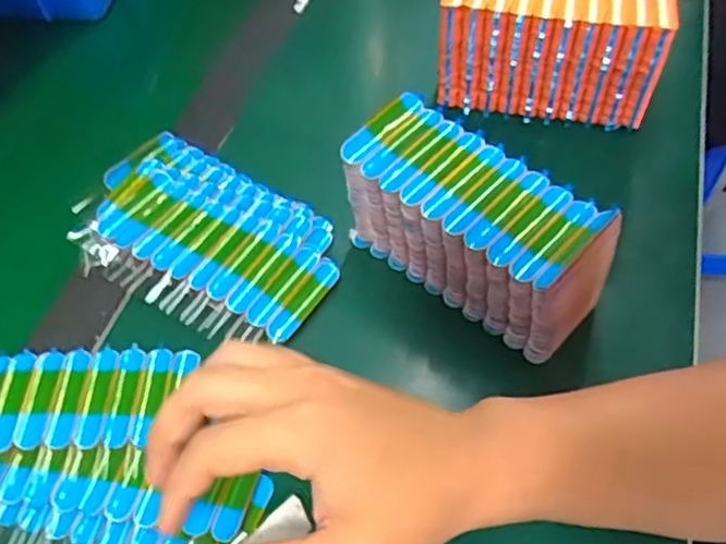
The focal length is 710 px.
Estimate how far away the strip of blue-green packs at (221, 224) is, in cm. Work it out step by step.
Edge pixels: (103, 176), (326, 295)
Physical size ≈ 16.6 cm
Apparent size = sqrt((326 - 103)^2 + (295 - 176)^2) = 253 px
Depth = focal length * physical size / apparent size = 710 * 16.6 / 253 = 46.6 cm
